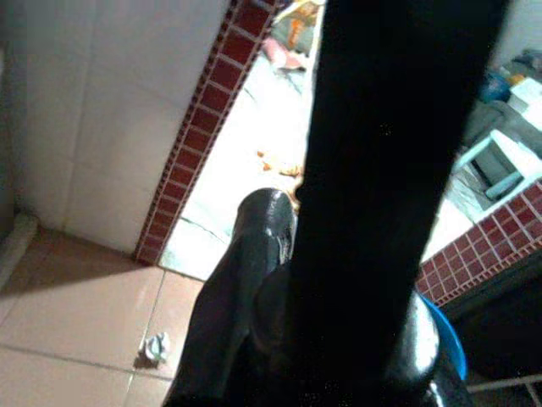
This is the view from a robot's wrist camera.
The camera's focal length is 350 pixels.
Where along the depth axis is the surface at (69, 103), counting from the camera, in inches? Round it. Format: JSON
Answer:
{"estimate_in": 25}
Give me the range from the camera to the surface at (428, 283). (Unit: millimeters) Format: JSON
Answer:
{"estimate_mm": 1122}
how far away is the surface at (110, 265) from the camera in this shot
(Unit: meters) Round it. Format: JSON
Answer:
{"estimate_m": 0.88}
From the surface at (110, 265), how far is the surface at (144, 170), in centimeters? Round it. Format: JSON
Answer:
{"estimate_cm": 31}
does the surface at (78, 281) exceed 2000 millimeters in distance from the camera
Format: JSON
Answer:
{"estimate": false}
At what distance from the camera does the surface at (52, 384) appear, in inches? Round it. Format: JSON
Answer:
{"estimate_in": 27}
